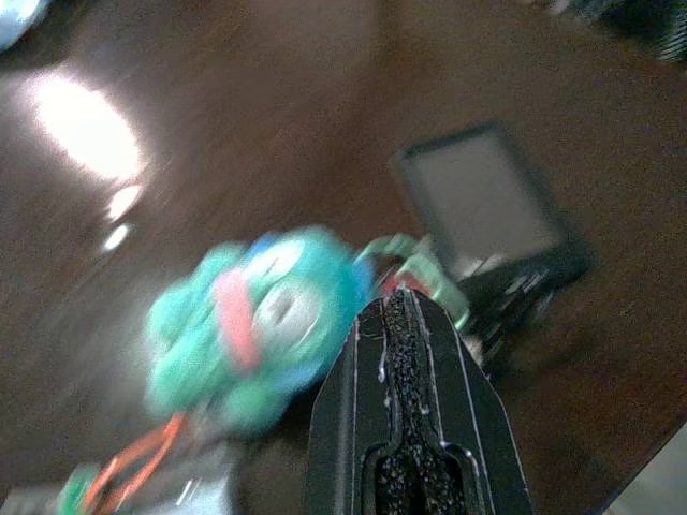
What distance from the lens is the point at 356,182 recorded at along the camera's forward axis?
0.238 meters

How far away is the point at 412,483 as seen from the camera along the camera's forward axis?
6.3 cm

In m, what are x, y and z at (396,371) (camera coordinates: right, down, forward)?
(0.009, 0.021, 0.077)

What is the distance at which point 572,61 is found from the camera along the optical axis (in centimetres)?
25.1

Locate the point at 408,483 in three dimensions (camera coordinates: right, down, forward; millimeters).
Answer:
(9, 33, 63)

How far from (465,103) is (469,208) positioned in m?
0.074

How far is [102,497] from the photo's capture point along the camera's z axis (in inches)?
6.98

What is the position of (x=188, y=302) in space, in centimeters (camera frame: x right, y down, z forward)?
(-6.4, 1.9, 17.8)

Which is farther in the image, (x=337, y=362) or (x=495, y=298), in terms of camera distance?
(x=495, y=298)

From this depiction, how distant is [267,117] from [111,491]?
214 mm

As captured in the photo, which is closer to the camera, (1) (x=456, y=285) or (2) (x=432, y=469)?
(2) (x=432, y=469)

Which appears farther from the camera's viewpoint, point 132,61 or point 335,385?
point 132,61

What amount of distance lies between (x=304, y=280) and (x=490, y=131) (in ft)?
0.465

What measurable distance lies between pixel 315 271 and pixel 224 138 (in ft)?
0.473

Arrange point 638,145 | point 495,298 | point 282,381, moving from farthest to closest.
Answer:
point 638,145 → point 495,298 → point 282,381

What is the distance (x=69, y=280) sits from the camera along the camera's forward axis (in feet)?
0.785

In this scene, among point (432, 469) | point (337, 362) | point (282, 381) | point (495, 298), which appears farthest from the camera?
point (495, 298)

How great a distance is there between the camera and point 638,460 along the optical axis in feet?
0.523

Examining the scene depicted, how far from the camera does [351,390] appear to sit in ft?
0.246

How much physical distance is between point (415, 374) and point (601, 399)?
0.135m

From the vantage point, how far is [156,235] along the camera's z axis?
0.800 feet

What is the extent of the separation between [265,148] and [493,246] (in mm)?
144

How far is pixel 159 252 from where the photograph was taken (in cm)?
23.8
